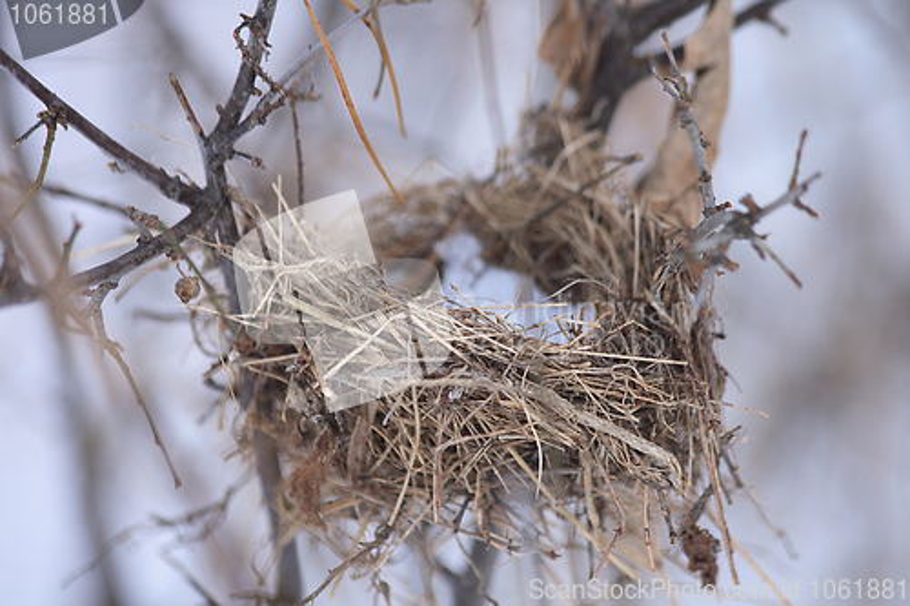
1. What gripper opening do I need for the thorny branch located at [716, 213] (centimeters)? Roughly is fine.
3
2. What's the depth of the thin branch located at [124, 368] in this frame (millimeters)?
118
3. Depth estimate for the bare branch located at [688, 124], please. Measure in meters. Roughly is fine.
0.12
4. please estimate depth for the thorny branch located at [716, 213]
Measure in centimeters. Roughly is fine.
11
